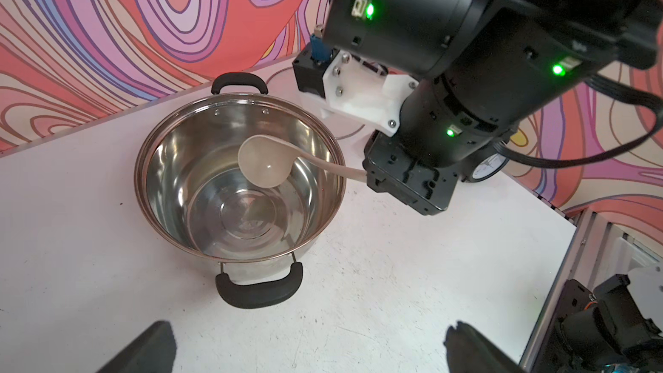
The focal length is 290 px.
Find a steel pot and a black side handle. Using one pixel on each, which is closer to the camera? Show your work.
Steel pot: pixel (246, 227), depth ~ 43.9 cm
Black side handle: pixel (263, 294), depth ~ 26.7 cm
Compare the depths: 26.7 < 43.9
Closer to the camera: black side handle
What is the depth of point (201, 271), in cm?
39.1
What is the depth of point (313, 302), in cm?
39.1
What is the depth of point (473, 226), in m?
0.51
